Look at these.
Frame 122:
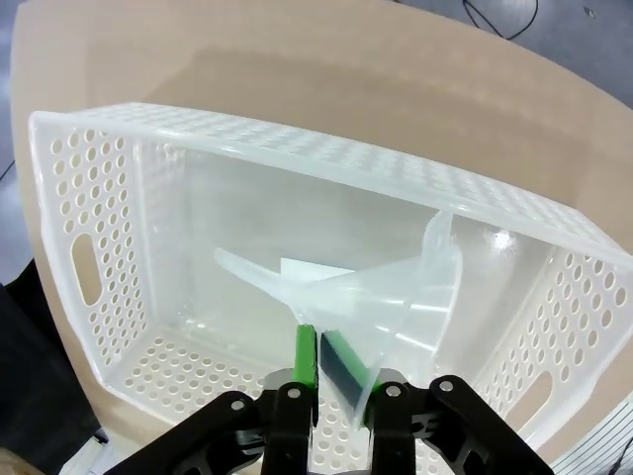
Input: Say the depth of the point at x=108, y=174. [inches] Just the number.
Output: 7.5
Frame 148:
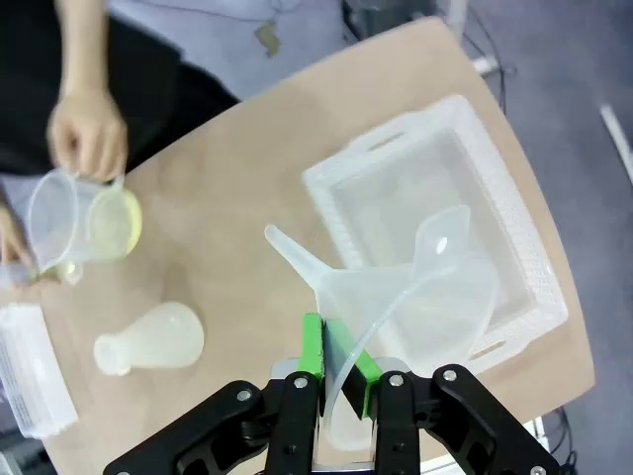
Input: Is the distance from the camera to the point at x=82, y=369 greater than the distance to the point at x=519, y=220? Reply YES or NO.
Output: YES
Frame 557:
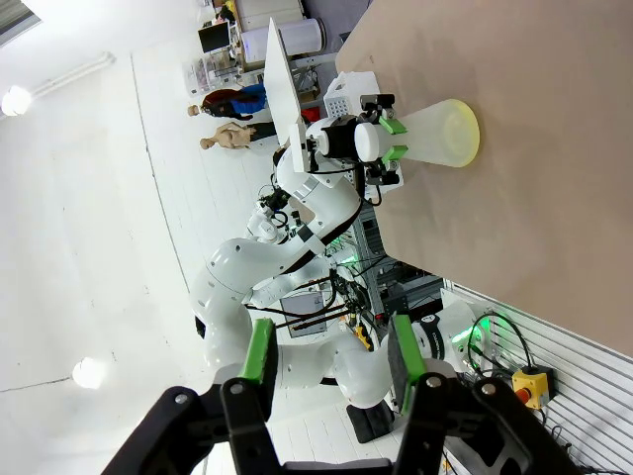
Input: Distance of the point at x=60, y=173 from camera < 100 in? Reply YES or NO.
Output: NO
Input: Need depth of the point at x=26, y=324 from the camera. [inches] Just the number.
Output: 133.8
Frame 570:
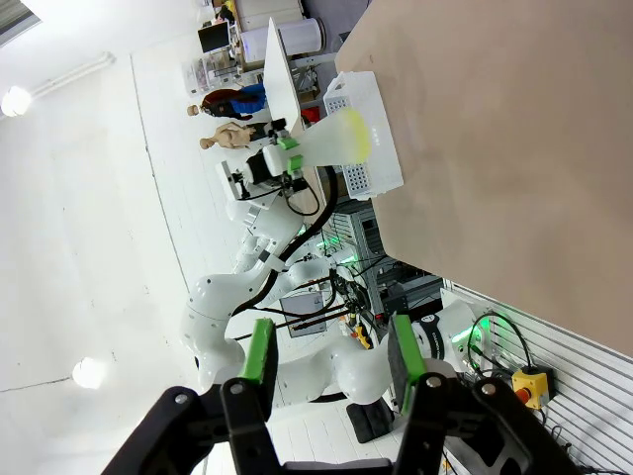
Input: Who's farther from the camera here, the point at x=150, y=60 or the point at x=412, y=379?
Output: point at x=150, y=60
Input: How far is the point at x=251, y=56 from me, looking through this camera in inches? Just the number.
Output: 113.5
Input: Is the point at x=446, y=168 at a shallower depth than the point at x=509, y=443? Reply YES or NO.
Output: NO
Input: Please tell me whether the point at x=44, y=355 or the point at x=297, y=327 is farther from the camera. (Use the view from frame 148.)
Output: point at x=44, y=355
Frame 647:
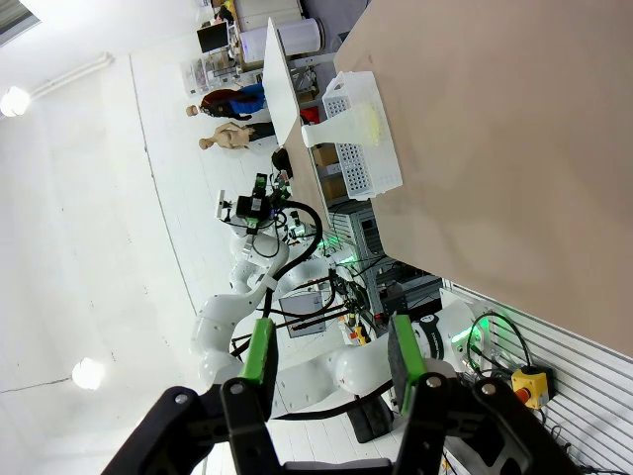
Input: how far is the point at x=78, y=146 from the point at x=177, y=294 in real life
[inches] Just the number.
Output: 86.5
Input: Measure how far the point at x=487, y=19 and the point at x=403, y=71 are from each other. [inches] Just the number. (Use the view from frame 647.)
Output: 10.3
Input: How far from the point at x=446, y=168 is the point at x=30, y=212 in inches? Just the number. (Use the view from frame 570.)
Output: 186.9
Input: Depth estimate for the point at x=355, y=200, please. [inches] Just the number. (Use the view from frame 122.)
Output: 7.4
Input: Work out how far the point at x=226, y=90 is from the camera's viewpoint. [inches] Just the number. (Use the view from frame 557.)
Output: 134.8
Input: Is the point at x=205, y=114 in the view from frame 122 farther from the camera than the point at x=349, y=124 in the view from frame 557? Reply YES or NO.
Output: NO
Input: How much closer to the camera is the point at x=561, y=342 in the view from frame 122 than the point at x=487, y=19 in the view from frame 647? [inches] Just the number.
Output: 8.2
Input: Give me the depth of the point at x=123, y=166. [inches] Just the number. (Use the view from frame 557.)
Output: 147.3
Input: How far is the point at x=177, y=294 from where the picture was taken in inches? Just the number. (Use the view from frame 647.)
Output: 156.1
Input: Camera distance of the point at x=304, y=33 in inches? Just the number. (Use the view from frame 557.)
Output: 114.7
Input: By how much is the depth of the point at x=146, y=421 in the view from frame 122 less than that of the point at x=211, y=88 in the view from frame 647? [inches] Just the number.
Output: 136.9
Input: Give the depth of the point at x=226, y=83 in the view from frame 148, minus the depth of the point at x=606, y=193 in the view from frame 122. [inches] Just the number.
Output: 53.3
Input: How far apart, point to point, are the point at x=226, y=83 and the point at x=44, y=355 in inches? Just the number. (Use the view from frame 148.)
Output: 53.0
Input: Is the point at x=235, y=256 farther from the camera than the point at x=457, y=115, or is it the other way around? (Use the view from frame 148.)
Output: point at x=235, y=256
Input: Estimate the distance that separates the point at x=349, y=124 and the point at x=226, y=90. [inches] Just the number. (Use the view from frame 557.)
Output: 132.8
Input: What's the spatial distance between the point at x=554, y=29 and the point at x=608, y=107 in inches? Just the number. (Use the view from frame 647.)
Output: 4.0
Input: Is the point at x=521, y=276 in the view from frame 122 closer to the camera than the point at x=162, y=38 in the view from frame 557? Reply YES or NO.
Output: YES
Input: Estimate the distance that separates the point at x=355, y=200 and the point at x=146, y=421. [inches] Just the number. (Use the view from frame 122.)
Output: 17.7
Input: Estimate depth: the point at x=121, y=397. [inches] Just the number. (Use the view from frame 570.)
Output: 148.3
